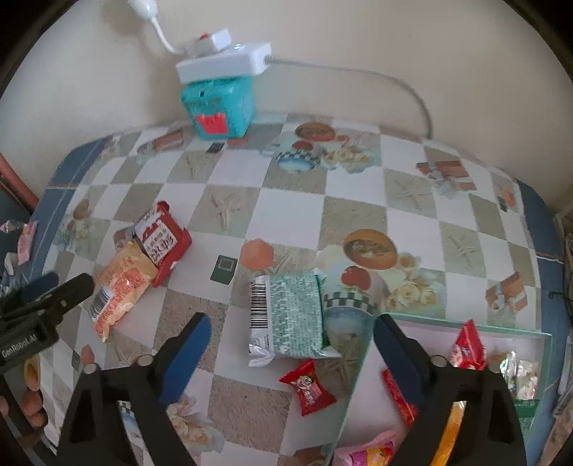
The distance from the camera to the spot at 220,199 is 22.1 centimetres.
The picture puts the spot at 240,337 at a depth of 16.7 centimetres.
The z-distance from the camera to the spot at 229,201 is 22.0 centimetres.
